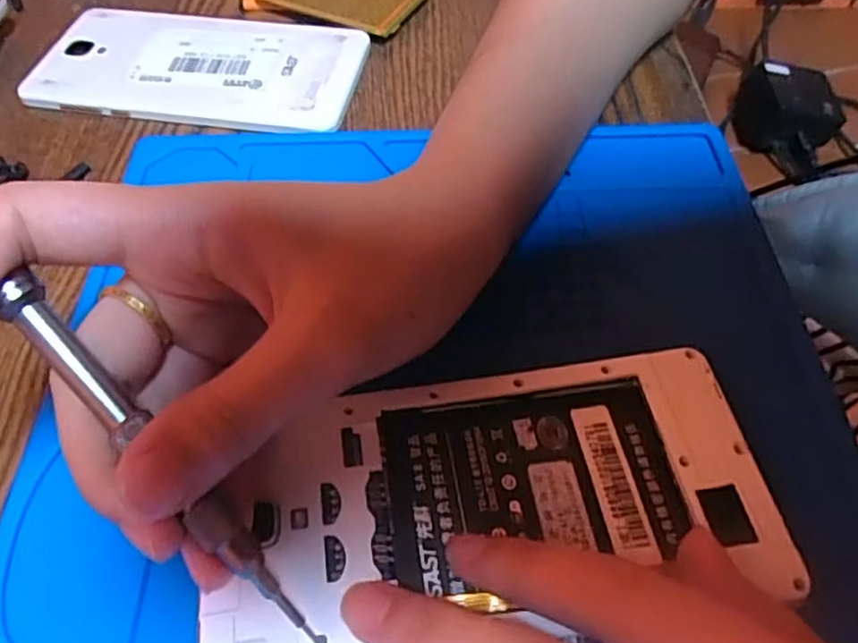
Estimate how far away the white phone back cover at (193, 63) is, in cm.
30.6
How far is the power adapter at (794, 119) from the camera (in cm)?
69.6
